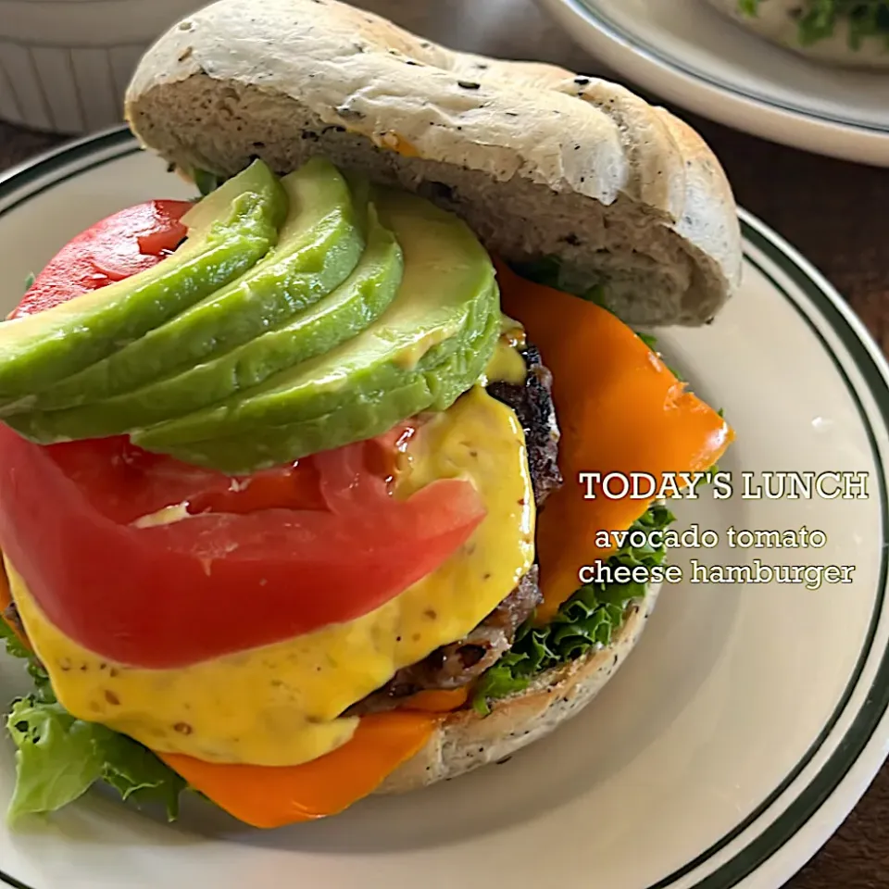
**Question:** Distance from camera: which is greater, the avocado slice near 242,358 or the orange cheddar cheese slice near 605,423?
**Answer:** the orange cheddar cheese slice

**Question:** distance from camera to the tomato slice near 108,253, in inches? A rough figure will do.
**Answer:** 12 in

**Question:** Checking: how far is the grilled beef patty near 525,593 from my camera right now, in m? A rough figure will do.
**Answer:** 0.30 m

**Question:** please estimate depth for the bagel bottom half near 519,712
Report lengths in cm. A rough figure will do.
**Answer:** 31 cm

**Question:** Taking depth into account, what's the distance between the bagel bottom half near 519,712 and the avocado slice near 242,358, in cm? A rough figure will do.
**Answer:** 9 cm

